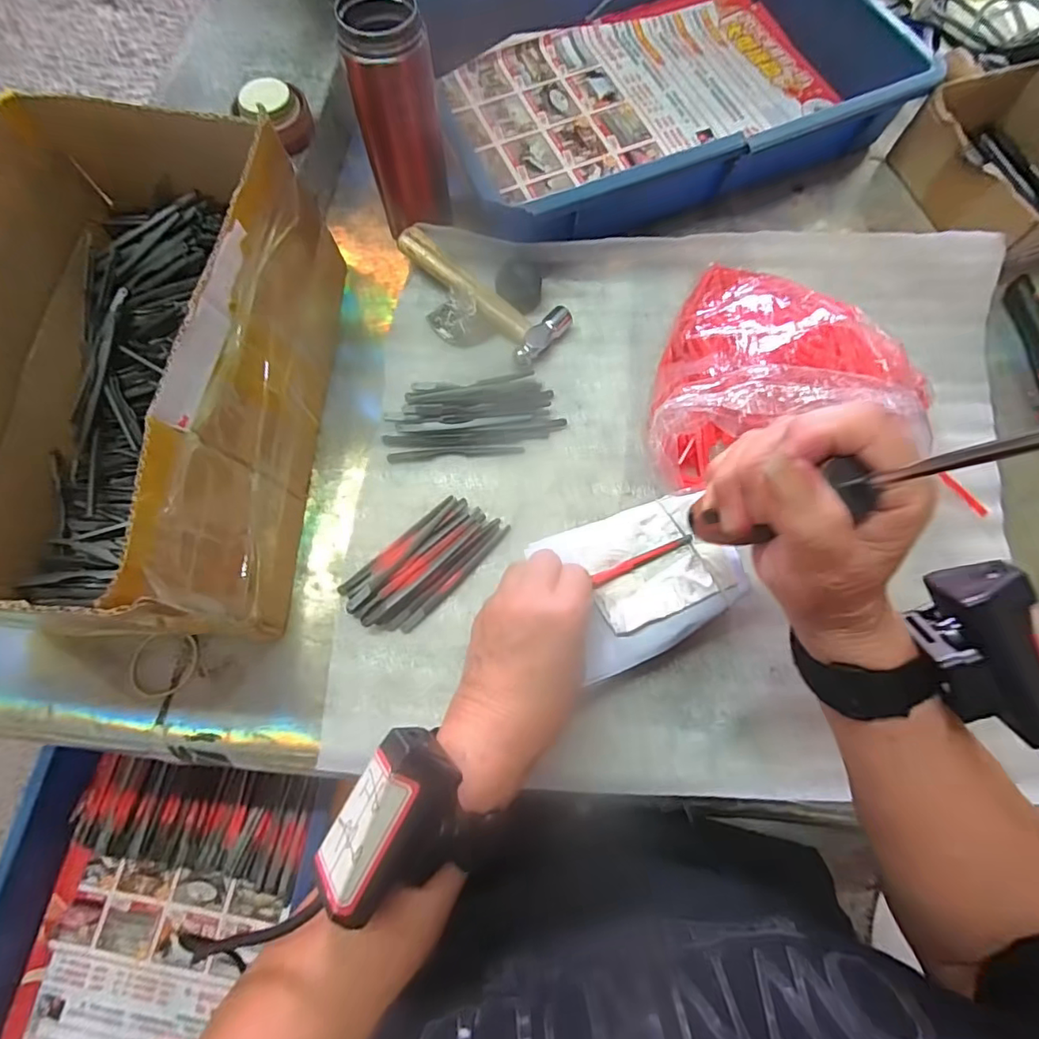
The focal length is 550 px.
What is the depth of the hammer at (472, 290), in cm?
46.2
